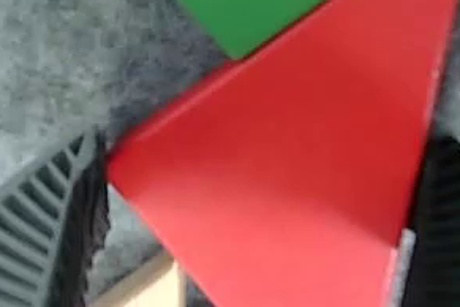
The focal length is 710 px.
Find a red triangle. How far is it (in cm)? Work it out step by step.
Position in the image: (274, 176)
Edges: (163, 110), (416, 168)
Size in pixels = sqrt((416 - 163)**2 + (168 - 110)**2) = 260 px
Physical size ~ 4.3 cm
Depth = focal length * physical size / size in pixels = 710 * 4.3 / 260 = 11.7 cm
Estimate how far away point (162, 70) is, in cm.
11.9
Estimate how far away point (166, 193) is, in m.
0.123
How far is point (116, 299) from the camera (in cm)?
13.6
